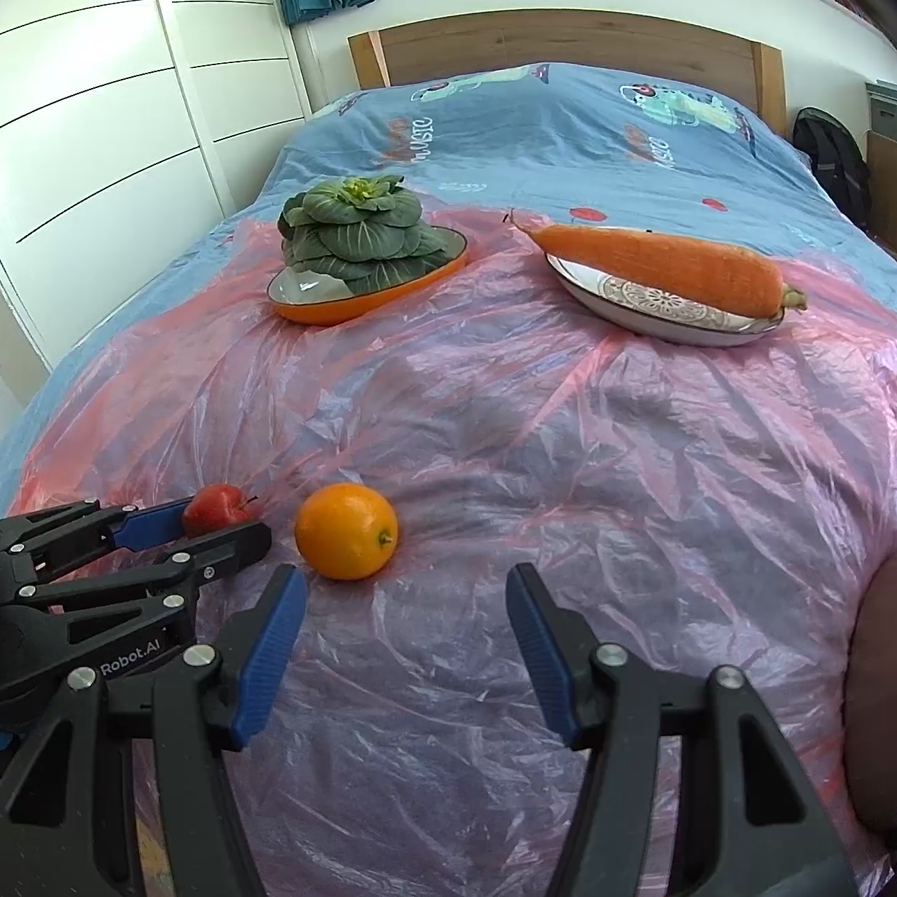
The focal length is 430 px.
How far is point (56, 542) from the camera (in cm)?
13.4
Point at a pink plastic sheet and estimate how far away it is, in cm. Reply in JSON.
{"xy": [715, 504], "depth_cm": 12.8}
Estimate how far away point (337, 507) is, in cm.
15.2
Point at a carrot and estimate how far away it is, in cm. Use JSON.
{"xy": [730, 279], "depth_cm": 19.8}
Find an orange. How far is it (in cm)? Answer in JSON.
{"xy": [346, 529], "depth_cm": 14.9}
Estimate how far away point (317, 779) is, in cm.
10.9
